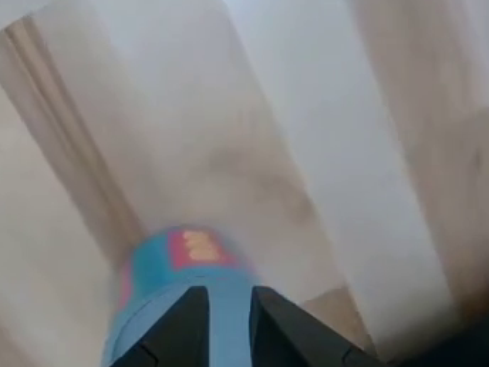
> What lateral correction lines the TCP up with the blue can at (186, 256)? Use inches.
Left: 0.4 in
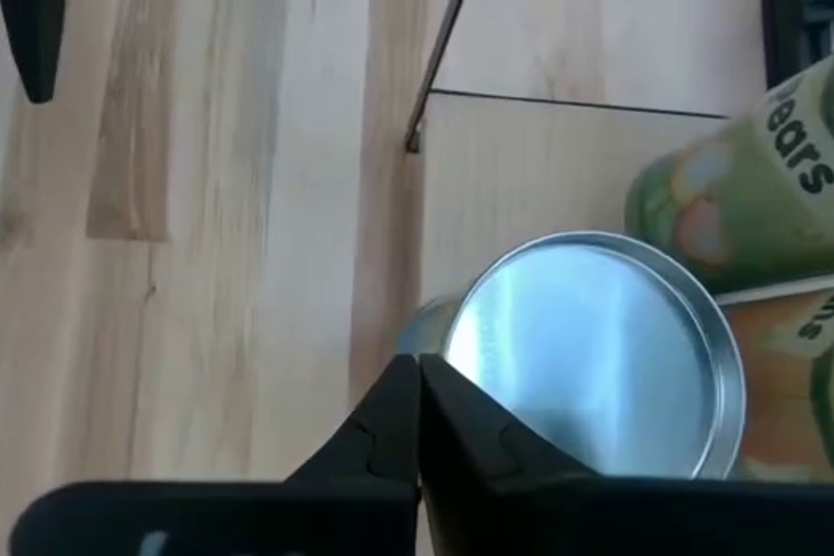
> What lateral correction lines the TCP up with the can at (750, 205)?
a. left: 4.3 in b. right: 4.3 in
b
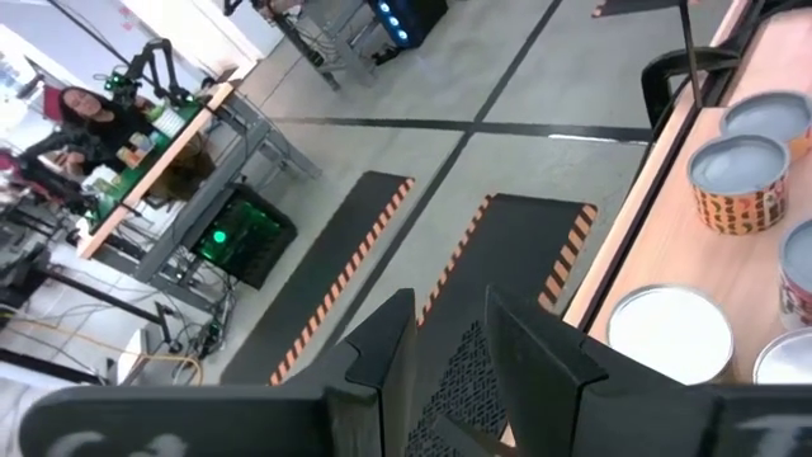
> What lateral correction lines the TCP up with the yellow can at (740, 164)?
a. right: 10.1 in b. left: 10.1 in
a
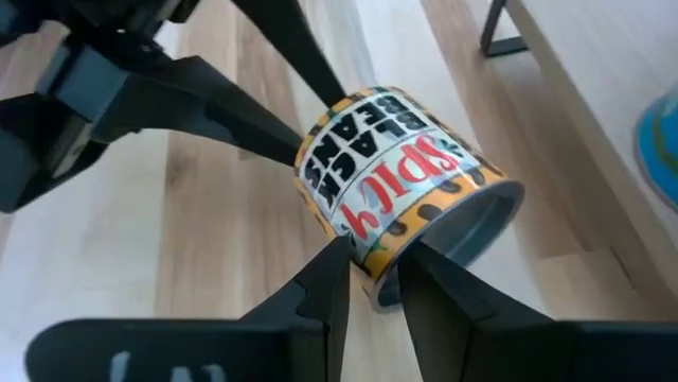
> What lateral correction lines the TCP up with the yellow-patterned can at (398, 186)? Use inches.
Right: 0.2 in
